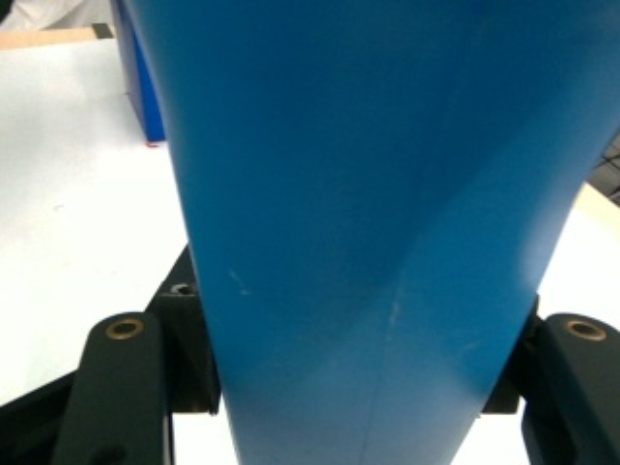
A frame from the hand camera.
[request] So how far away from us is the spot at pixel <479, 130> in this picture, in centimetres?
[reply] The camera is 4.1 cm from the spot at pixel <479, 130>.
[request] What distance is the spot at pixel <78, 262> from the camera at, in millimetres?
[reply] About 286 mm.
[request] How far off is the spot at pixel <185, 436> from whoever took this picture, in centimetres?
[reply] That's 22.4 cm.
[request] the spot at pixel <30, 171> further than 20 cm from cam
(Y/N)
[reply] Y
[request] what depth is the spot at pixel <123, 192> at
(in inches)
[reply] The spot at pixel <123, 192> sits about 13.2 in away.
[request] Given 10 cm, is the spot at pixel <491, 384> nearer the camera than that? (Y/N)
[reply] Y
